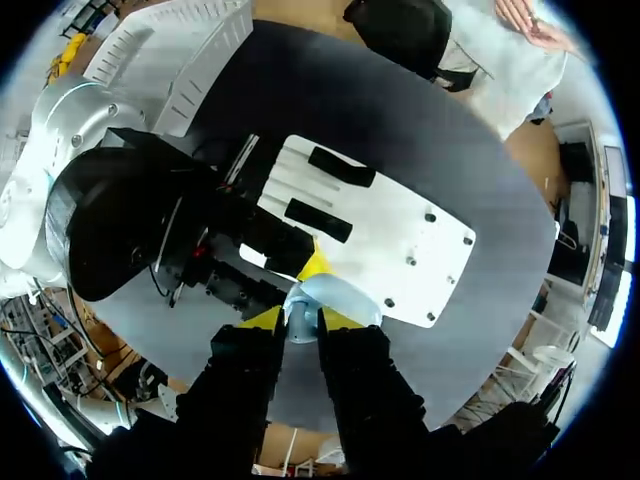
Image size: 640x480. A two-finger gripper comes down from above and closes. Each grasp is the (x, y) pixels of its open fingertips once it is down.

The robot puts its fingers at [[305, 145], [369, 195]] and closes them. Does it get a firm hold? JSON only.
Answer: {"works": true}

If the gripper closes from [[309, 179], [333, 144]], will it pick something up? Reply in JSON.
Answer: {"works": true}

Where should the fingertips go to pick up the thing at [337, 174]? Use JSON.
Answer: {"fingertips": [[301, 155], [373, 185]]}

